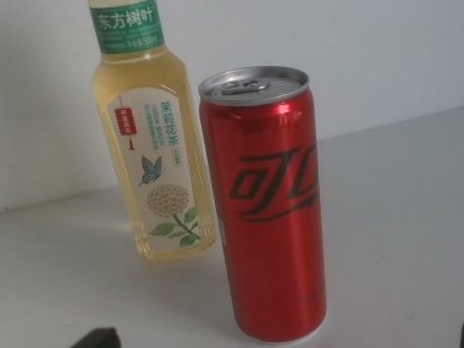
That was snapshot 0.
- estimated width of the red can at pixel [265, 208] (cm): 5.2
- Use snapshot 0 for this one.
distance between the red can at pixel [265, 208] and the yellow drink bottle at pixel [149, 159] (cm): 12.9
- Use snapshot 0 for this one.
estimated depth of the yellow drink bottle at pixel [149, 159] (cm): 36.4
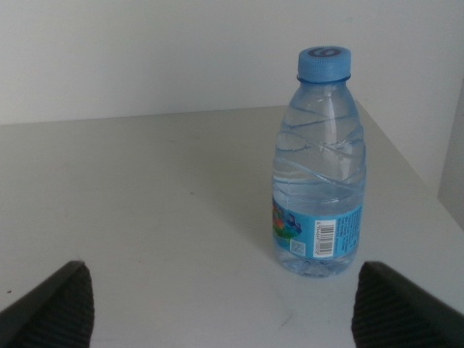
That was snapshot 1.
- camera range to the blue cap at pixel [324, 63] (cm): 26.4
